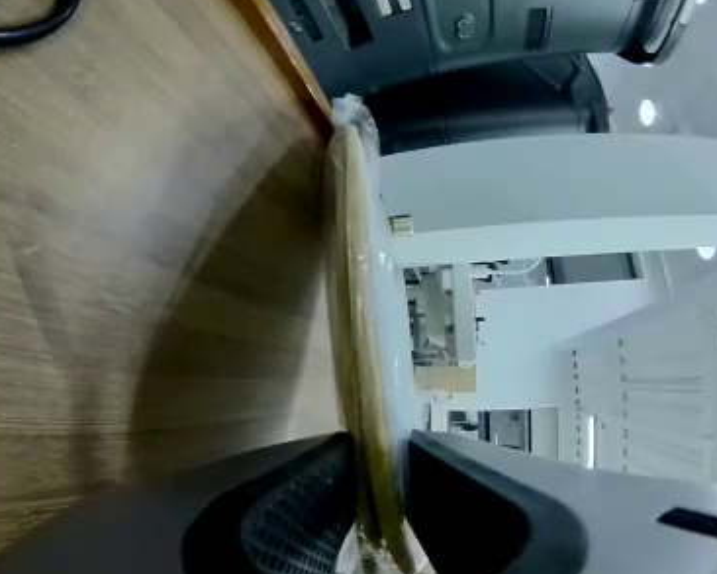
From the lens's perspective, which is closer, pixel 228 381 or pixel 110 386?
pixel 110 386

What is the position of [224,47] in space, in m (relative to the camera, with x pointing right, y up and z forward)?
(-0.069, 0.121, 0.120)

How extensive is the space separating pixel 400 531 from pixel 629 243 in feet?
2.738

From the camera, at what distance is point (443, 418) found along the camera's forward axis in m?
3.730

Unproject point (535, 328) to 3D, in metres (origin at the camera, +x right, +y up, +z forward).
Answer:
(2.348, -0.540, 3.505)

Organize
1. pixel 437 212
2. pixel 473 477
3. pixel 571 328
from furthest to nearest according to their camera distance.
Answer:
1. pixel 571 328
2. pixel 437 212
3. pixel 473 477

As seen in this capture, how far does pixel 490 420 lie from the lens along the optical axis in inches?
154.67

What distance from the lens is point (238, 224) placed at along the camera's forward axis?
14.0 cm

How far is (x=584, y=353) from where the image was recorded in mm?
3219

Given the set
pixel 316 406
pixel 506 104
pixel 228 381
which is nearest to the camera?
pixel 228 381

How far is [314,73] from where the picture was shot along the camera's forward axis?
58.6 cm

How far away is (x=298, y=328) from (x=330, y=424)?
3.34 inches

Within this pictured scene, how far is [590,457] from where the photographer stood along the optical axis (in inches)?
108.18

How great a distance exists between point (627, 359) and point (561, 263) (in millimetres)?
1937

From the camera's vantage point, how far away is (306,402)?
189 millimetres

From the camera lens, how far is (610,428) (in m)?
2.582

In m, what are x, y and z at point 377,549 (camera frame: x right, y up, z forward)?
(0.006, -0.099, 0.089)

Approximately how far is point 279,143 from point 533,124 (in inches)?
35.93

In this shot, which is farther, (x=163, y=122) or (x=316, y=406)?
(x=316, y=406)

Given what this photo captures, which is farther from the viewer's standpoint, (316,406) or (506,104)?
(506,104)

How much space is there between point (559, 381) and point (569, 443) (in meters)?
0.915

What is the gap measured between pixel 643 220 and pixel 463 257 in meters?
0.429

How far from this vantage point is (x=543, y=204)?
538mm
